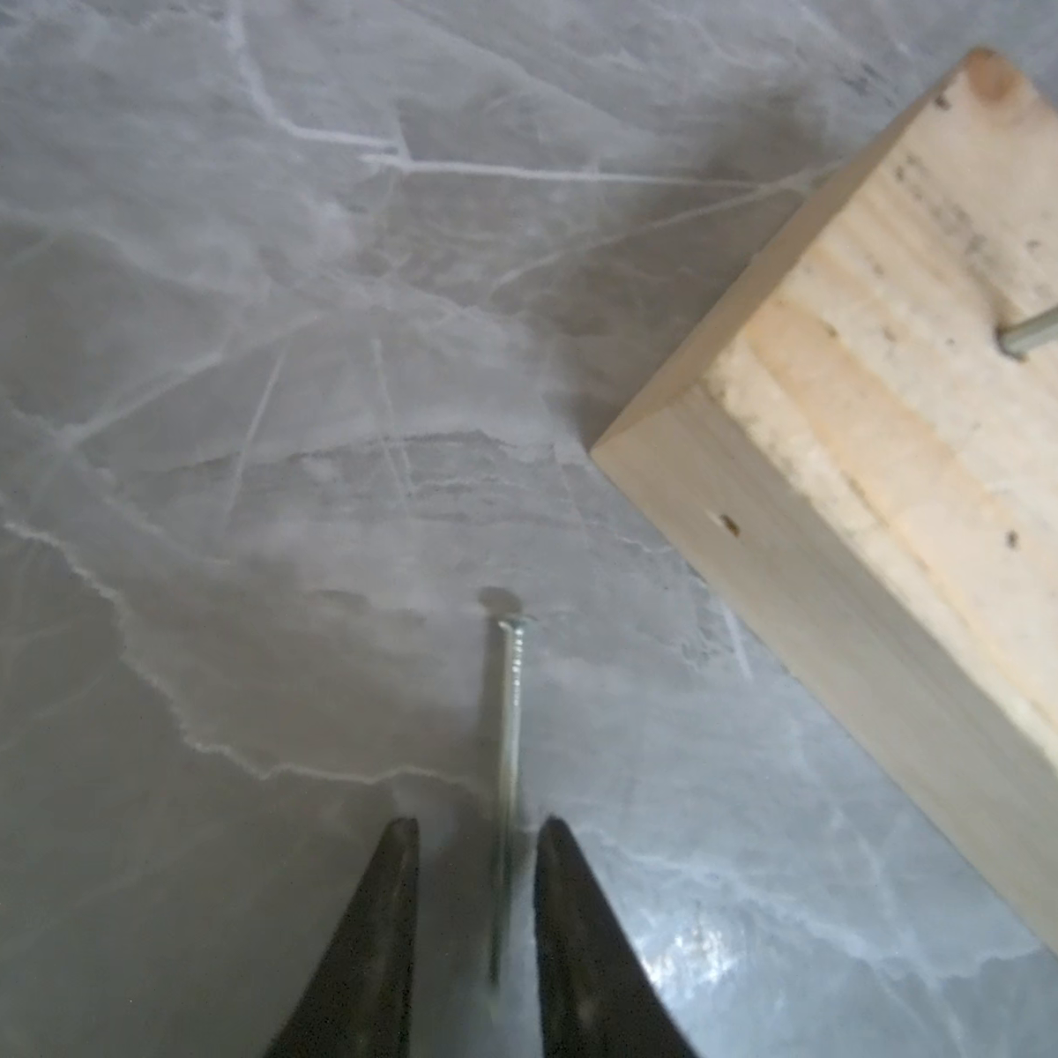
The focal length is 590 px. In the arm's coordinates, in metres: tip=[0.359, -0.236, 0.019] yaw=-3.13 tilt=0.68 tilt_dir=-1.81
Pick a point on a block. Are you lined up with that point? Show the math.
Block: pixel (1006, 511)
Going straight down, the gripper lands at: (466, 845)
Gap right in the picture ~ 0.069 m
Gap up in the picture ~ 0.048 m
Picture right, in the arm's axes = (cos(yaw), sin(yaw)) = (cos(-3.13), sin(-3.13)) = (-1.000, -0.012)
Picture up, in the arm's axes = (-sin(yaw), cos(yaw)) = (0.012, -1.000)
Move = gap right * picture right + gap up * picture up = 0.069 * (-1.000, -0.012) + 0.048 * (0.012, -1.000) = (-0.068, -0.049) m
Target = tip + move = (0.359, -0.236) + (-0.068, -0.049) = (0.291, -0.285) m
Length of the move = sqrt((-0.068)**2 + (-0.049)**2) = 0.084 m
Lined up (within 0.02 m)? 0.084 >= 0.02, so no
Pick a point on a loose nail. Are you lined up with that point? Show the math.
Loose nail: pixel (508, 725)
Going straight down, the gripper lands at: (466, 845)
Gap right in the picture ~ 0.007 m
Gap up in the picture ~ 0.019 m
Picture right, in the arm's axes = (cos(yaw), sin(yaw)) = (cos(-3.13), sin(-3.13)) = (-1.000, -0.012)
Picture up, in the arm's axes = (-sin(yaw), cos(yaw)) = (0.012, -1.000)
Move = gap right * picture right + gap up * picture up = 0.007 * (-1.000, -0.012) + 0.019 * (0.012, -1.000) = (-0.007, -0.019) m
Target = tip + move = (0.359, -0.236) + (-0.007, -0.019) = (0.352, -0.255) m
Length of the move = sqrt((-0.007)**2 + (-0.019)**2) = 0.02025 m
Lined up (within 0.02 m)? 0.02025 >= 0.02, so no
